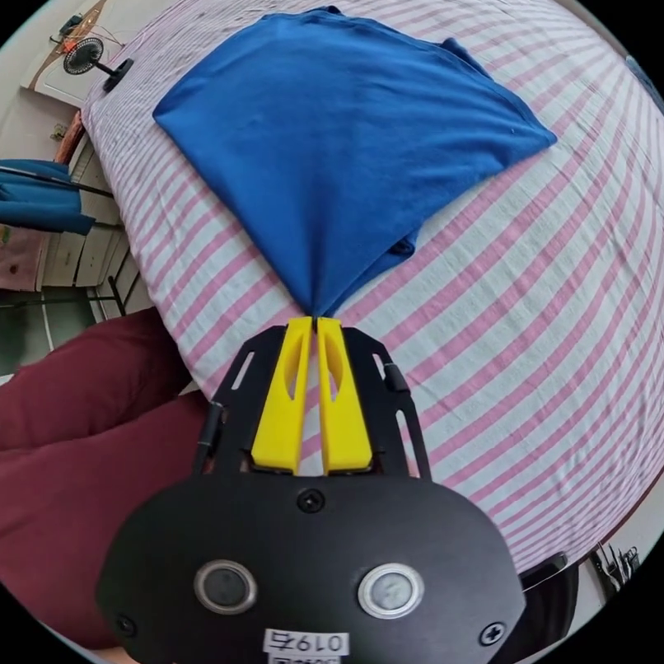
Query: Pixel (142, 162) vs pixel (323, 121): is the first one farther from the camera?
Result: yes
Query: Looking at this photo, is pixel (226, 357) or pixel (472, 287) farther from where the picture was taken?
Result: Farther: pixel (226, 357)
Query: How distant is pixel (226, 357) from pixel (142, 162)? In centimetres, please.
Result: 35.5 cm or so.
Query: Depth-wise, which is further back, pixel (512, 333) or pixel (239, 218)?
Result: Pixel (239, 218), by depth.
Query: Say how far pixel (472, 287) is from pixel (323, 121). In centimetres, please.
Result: About 19.7 cm, straight-line.
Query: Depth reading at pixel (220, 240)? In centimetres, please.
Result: Approximately 19.7 cm.
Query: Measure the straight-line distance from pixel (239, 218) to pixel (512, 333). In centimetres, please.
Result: Roughly 25.1 cm.
